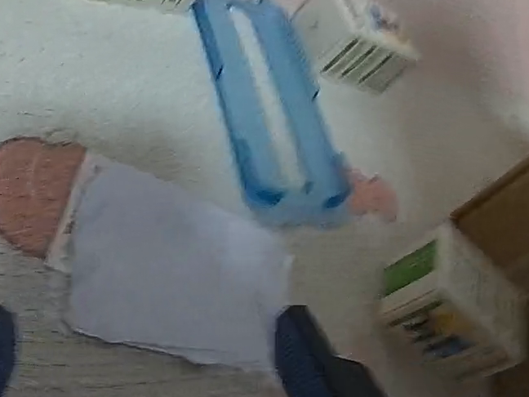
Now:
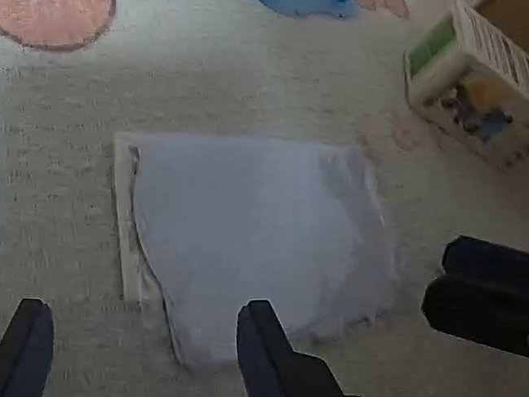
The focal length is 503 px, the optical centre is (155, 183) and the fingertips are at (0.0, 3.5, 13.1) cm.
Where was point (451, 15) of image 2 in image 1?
[435, 240]
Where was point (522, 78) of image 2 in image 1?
[490, 304]
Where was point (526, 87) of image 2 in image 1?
[492, 313]
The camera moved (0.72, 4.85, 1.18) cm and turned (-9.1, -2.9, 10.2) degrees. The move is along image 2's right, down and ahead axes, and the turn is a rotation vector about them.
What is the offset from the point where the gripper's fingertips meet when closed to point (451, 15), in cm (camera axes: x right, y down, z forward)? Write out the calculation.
In image 1: (435, 240)
Lens distortion: too large to triangulate
Depth by eye ≈ 19.5 cm
Right of the camera ≈ 13.8 cm
Down from the camera ≈ -7.9 cm
From the fingertips = (right, down, depth) − fingertips = (13.8, -7.9, 19.5) − (0.0, 3.5, 13.1) = (13.8, -11.4, 6.4) cm
Would closing now pinch that exact spot? no
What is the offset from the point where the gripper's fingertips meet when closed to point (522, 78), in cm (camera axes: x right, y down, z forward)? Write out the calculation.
In image 1: (490, 304)
Lens distortion: too large to triangulate
Depth by eye ≈ 18.7 cm
Right of the camera ≈ 17.4 cm
Down from the camera ≈ -5.0 cm
From the fingertips = (right, down, depth) − fingertips = (17.4, -5.0, 18.7) − (0.0, 3.5, 13.1) = (17.4, -8.5, 5.6) cm
Would closing now pinch that exact spot? no
